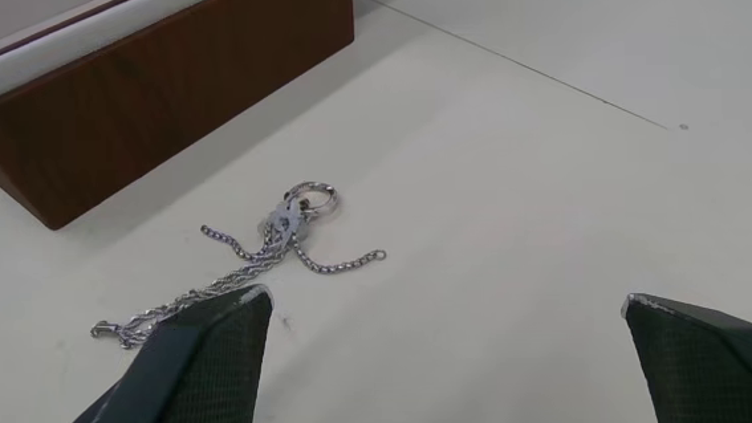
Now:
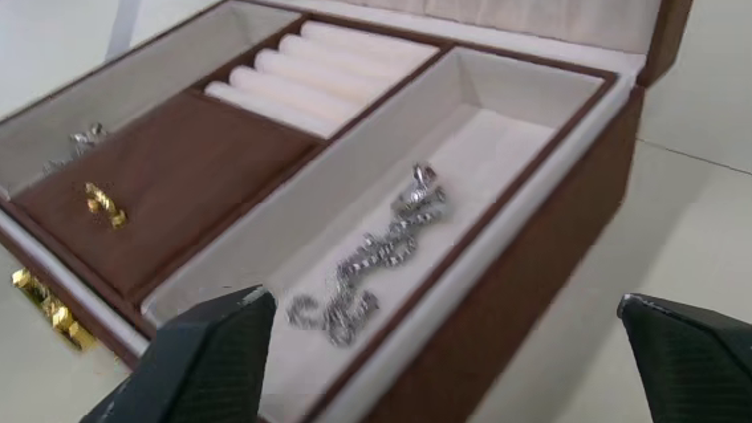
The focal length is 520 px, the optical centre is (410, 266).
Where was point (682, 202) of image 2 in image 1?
[396, 47]
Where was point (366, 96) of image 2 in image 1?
out of view
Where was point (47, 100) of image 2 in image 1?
out of view
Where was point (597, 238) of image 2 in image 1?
[320, 62]
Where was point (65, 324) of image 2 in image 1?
out of view
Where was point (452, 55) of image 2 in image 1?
out of view
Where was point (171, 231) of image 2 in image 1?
out of view
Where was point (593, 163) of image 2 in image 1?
out of view
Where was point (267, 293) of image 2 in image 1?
on the gripper
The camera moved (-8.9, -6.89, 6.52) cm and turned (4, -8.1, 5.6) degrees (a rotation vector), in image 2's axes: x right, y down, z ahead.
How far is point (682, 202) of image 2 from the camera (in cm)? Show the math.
Match in image 1: (396, 47)
Lens distortion: small
With the camera's turn undone = (396, 47) rotated by (-4, 8.1, -5.6) degrees = (450, 87)
Shift in x = 450 - 682 = -232 px
Pixels from centre = 450 - 410 = 40 px
Depth = (focal length * move right - pixels from centre * move ahead) / shift = (520 * (-8.9) - 40 * 6.52) / (-232) = (-4628 - 260.8) / (-232) = -4888.8 / (-232) = 21.1 cm
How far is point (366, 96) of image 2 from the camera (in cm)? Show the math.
Match in image 1: out of view, so can't triangulate
Depth ≈ 18.7 cm
